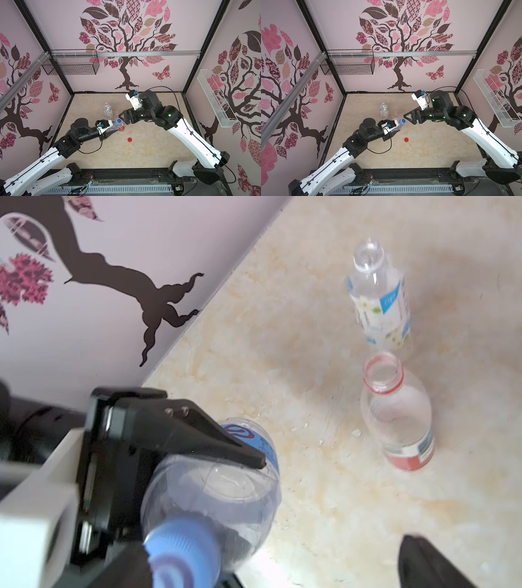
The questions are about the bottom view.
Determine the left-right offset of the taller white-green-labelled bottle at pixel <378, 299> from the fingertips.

The TCP must translate sideways to align with the taller white-green-labelled bottle at pixel <378, 299>, by 10.6 centimetres right.

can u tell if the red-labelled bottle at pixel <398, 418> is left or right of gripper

With respect to the fingers, the red-labelled bottle at pixel <398, 418> is located on the right.

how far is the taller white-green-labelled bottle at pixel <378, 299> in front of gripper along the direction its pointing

The axial distance from the jaws to the taller white-green-labelled bottle at pixel <378, 299> is 27.5 centimetres.

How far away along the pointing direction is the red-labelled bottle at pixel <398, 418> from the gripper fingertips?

Moving straight along its axis, the tool tip reaches the level of the red-labelled bottle at pixel <398, 418> after 18.0 centimetres.

